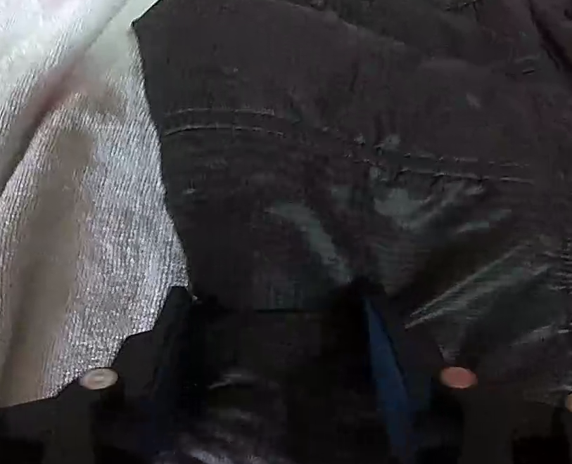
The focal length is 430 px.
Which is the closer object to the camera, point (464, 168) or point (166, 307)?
point (166, 307)

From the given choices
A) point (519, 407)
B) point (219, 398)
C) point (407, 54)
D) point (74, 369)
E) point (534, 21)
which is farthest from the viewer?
point (534, 21)

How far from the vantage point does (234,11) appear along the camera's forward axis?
0.147 m

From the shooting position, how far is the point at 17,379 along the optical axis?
11.7 cm

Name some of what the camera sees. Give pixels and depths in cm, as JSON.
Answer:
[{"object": "black jacket", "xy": [451, 154], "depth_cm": 13.1}]

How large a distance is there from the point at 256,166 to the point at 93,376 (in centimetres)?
7.4

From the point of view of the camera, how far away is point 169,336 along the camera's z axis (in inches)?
3.71

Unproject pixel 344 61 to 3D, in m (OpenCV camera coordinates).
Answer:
(0.021, -0.059, 0.142)

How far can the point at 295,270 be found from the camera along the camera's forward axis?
0.389ft

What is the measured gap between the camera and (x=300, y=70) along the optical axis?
0.137 metres

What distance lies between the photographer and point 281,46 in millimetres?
141

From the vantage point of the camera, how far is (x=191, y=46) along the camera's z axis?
0.141 meters

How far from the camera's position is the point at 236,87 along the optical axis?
0.437ft

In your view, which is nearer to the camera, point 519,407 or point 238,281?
point 519,407

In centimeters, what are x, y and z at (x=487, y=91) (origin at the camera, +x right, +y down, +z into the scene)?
(7.8, -5.3, 14.8)

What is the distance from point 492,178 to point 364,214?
4.7 cm

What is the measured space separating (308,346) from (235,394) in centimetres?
2.3

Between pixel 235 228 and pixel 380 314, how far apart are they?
47 millimetres
